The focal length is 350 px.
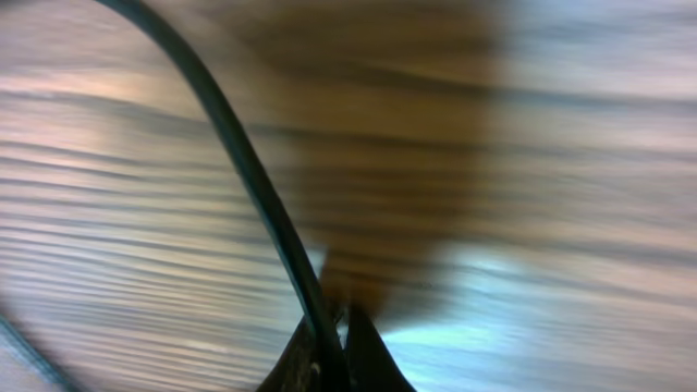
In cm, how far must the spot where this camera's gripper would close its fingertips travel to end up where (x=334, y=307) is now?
0.5

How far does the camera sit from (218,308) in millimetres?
105

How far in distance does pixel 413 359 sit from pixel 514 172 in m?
0.059

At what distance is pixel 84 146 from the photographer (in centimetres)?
9.2

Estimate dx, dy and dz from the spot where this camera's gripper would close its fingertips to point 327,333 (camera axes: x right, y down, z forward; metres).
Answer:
(-0.004, -0.005, -0.019)

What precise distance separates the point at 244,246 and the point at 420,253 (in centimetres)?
4.6

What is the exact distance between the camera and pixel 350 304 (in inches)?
3.73

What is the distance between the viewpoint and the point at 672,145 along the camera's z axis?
66 mm

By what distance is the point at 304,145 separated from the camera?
80 mm

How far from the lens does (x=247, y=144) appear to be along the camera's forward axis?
0.082 metres

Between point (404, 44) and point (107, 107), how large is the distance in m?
0.073

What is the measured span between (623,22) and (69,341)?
18.0 cm

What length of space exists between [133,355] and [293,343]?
8.4 cm

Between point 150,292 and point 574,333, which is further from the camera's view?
point 150,292

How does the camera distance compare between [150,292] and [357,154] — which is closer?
[357,154]

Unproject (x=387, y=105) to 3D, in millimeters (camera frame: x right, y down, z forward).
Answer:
(9, -19, 73)

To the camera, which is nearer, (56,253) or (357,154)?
(357,154)

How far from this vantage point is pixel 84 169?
9.5 centimetres

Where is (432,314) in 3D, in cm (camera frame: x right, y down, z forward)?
(2.3, 3.1, 9.1)

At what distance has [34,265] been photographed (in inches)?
4.44

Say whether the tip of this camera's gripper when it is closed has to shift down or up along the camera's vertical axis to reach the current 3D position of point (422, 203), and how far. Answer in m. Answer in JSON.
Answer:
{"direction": "up", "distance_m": 0.033}

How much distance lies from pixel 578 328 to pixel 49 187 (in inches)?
5.73

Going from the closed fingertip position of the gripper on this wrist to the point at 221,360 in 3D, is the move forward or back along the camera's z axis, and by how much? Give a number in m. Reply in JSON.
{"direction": "forward", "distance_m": 0.018}

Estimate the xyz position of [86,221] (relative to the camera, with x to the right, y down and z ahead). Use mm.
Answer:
(-75, 8, 101)

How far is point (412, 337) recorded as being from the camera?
0.095 metres
